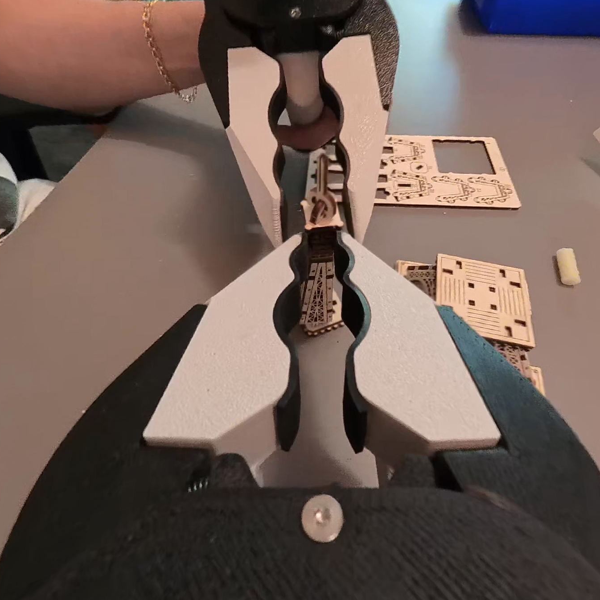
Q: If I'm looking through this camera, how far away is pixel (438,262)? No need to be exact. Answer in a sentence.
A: Pixel (438,262) appears at a camera distance of 19cm.
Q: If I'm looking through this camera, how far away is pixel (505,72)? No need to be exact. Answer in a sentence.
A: Pixel (505,72) appears at a camera distance of 37cm.
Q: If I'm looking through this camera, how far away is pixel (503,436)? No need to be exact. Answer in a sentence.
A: Pixel (503,436) appears at a camera distance of 6cm.
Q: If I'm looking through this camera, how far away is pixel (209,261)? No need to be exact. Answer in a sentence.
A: Pixel (209,261) appears at a camera distance of 25cm.
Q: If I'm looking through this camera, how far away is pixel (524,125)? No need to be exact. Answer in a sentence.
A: Pixel (524,125) appears at a camera distance of 31cm.
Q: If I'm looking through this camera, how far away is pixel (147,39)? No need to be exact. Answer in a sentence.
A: Pixel (147,39) appears at a camera distance of 26cm.
